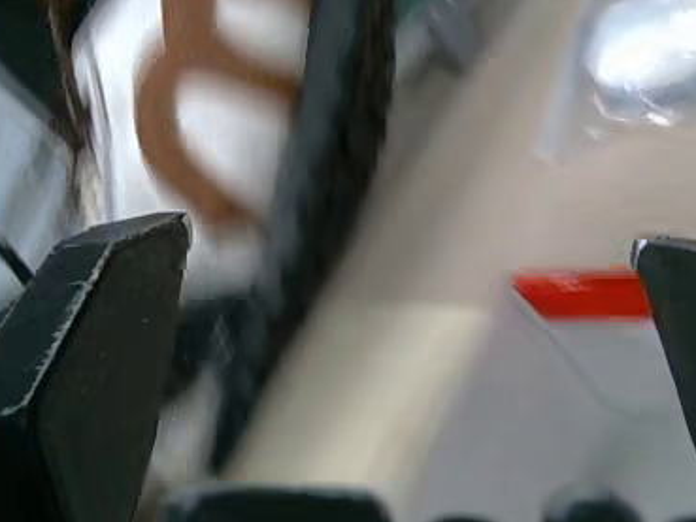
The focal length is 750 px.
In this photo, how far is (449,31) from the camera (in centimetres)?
57.8

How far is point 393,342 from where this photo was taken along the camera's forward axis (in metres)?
0.427

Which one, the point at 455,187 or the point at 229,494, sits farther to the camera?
the point at 455,187

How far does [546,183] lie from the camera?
0.433 m

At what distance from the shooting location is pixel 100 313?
7.1cm

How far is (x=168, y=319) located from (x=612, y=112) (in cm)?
37.4

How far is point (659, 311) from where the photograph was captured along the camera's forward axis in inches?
3.93

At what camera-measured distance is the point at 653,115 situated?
393mm

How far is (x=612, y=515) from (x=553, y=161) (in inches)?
16.01

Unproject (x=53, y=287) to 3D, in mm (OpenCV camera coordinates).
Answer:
(-28, 2, 71)

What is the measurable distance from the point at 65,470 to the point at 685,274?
0.072 meters

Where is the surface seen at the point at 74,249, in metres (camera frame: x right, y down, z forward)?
(-0.028, -0.001, 0.077)

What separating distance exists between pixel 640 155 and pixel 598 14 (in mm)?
118

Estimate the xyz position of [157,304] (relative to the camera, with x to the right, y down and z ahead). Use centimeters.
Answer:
(-2.3, 0.5, 9.0)

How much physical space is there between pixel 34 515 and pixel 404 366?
34.6 centimetres

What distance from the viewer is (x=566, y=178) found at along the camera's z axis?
16.65 inches

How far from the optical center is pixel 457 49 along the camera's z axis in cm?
58.2

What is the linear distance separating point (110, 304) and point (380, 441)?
1.019 ft

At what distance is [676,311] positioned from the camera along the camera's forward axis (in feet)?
0.308
